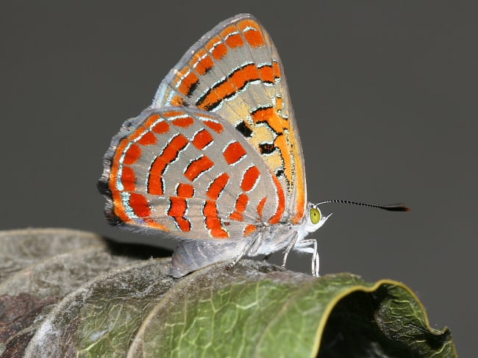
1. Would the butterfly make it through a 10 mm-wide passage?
no
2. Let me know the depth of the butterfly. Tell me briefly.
Maybe 71 mm.
